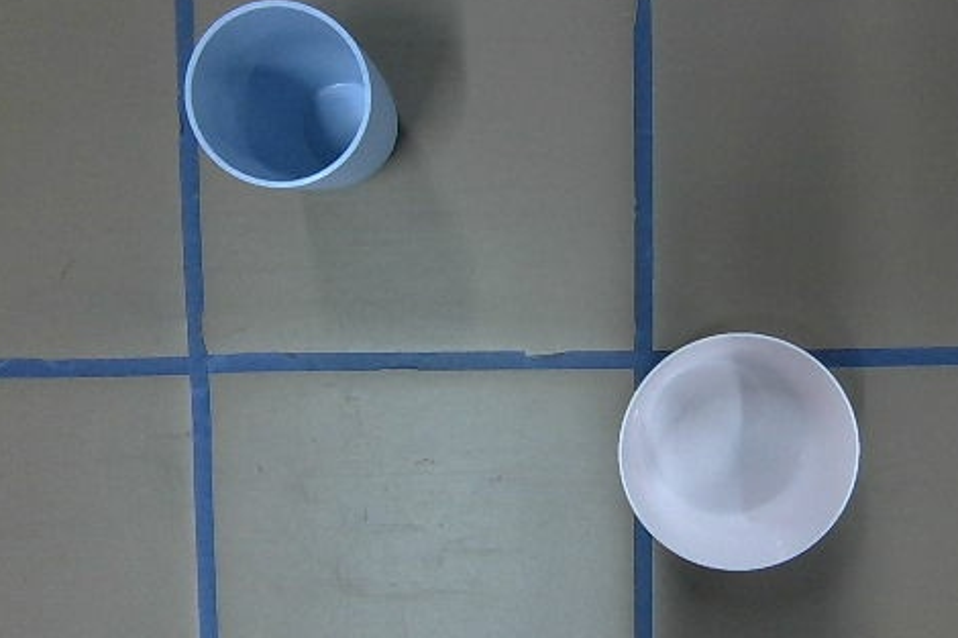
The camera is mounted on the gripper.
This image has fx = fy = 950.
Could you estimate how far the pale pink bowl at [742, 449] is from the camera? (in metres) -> 0.508 m.
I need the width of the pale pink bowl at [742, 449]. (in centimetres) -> 12.2 cm.
